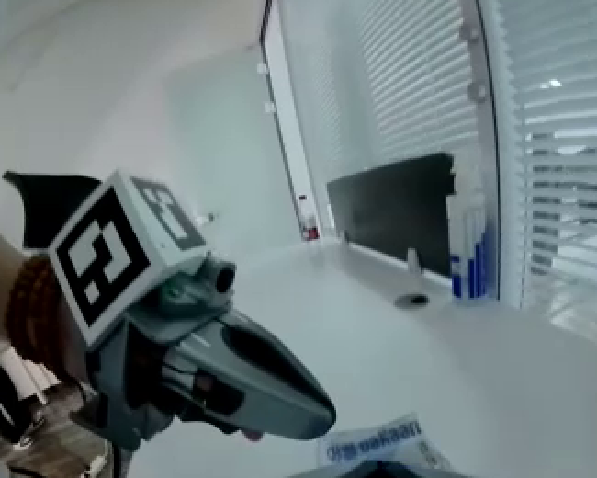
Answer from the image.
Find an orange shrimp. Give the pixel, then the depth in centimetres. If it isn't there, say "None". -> None
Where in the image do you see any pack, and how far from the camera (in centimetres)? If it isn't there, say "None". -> (379,445), 19.1 centimeters
